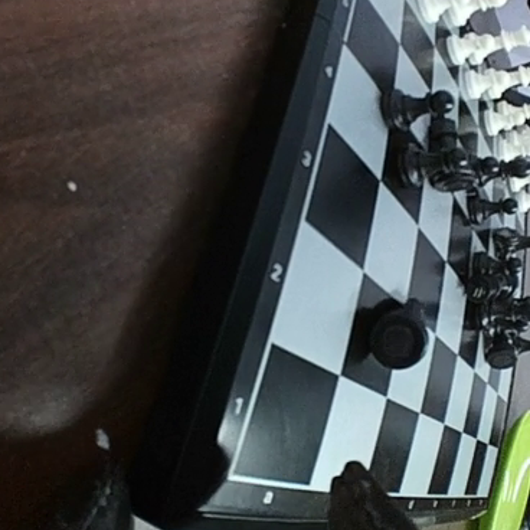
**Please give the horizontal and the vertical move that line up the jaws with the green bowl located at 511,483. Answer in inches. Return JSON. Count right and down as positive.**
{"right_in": 9.0, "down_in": 8.9}

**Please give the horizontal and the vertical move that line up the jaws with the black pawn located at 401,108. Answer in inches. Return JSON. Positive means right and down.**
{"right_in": 2.3, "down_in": -2.4}

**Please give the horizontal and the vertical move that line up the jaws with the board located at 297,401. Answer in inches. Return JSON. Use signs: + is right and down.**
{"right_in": 0.6, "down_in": -0.1}

